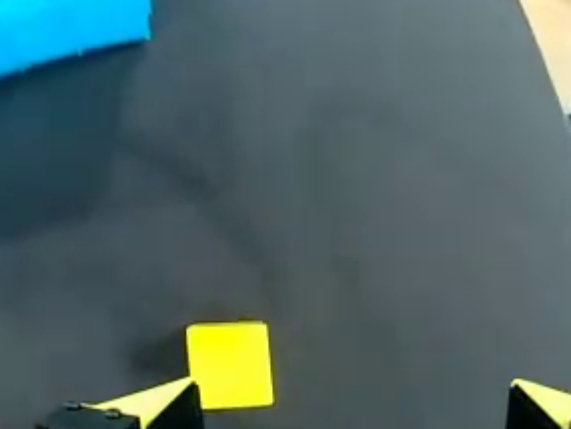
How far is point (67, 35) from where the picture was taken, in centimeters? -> 17.1
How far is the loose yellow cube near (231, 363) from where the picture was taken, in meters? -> 0.145
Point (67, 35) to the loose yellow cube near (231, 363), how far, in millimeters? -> 166
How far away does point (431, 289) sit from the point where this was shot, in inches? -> 7.6
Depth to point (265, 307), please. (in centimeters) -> 18.0
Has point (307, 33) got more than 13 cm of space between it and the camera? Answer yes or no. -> Yes.
